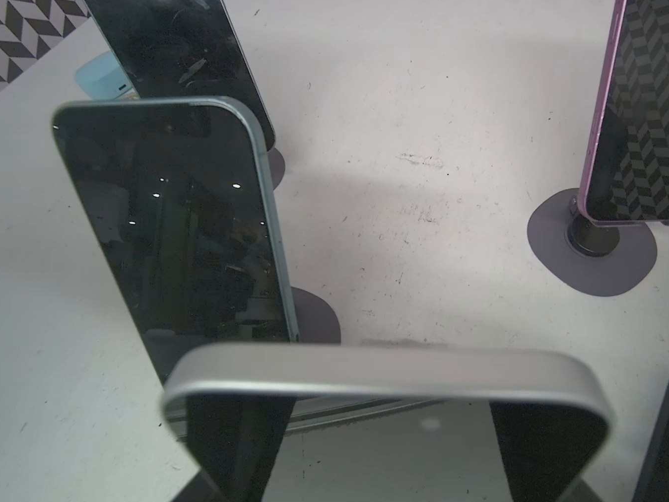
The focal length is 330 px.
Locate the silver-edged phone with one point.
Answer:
[386,378]

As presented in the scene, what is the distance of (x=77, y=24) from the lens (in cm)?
56.1

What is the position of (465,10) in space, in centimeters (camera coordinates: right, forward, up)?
(16.1, 38.9, 27.2)

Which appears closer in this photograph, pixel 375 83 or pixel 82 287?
pixel 82 287

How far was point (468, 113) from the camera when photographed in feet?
0.986

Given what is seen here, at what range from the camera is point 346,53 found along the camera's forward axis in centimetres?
39.0

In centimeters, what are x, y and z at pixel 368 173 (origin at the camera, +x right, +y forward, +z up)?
(3.4, 29.0, 6.3)

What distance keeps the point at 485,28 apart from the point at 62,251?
0.471 meters

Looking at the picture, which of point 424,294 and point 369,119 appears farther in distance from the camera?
point 369,119

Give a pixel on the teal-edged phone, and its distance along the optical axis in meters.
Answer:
(179, 227), 0.126 meters

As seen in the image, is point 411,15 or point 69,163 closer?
point 69,163

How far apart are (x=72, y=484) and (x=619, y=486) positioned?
31.1 centimetres

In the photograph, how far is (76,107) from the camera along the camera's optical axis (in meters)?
0.116

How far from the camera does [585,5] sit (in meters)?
0.345

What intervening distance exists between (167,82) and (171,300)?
0.153 metres

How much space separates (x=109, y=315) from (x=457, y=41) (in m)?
0.415

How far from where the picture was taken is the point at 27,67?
52.1 centimetres

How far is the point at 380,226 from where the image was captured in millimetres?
260

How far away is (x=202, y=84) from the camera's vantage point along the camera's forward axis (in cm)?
23.3
